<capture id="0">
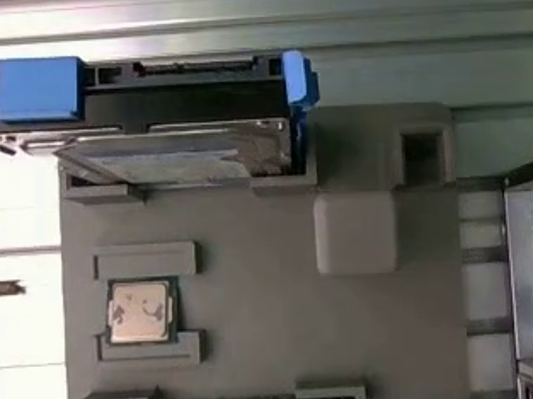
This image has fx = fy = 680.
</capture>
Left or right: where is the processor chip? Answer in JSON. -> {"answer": "left"}
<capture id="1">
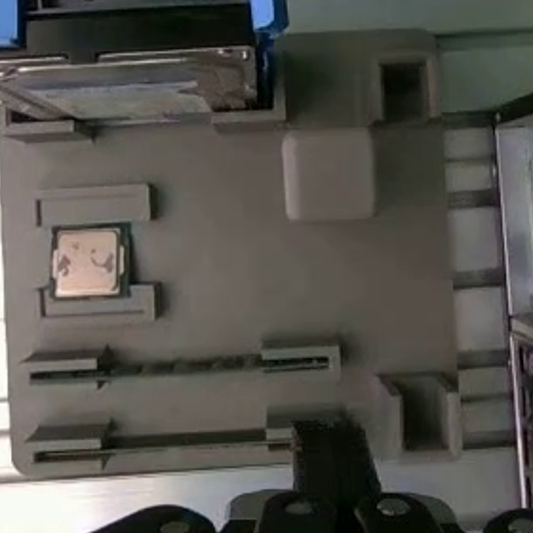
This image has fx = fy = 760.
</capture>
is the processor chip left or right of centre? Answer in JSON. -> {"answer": "left"}
